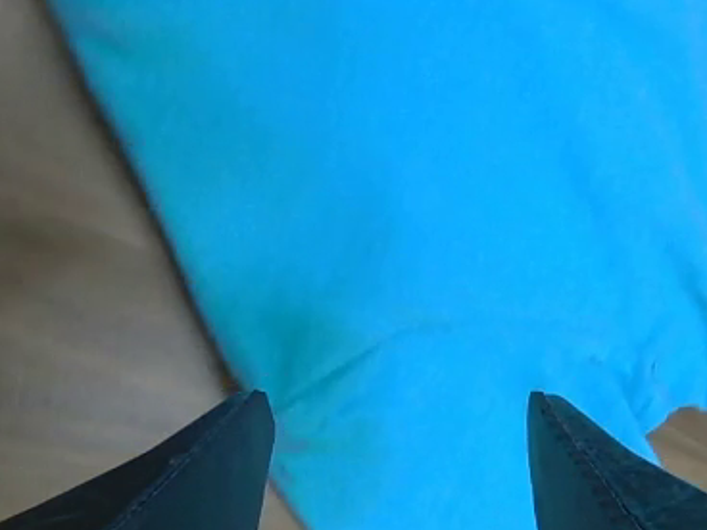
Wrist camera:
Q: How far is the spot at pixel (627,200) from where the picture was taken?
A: about 0.281m
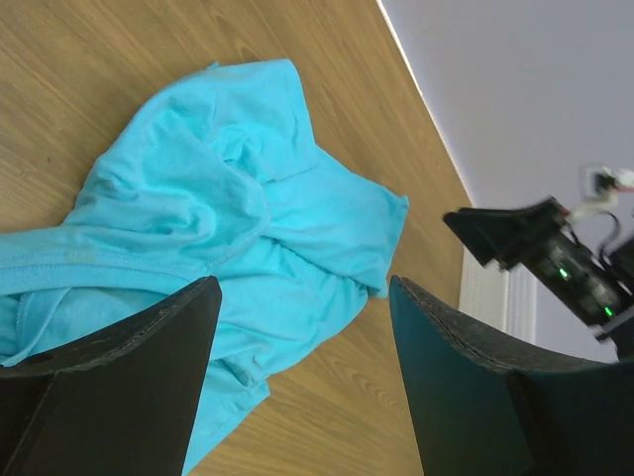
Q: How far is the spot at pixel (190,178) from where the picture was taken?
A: about 0.312m
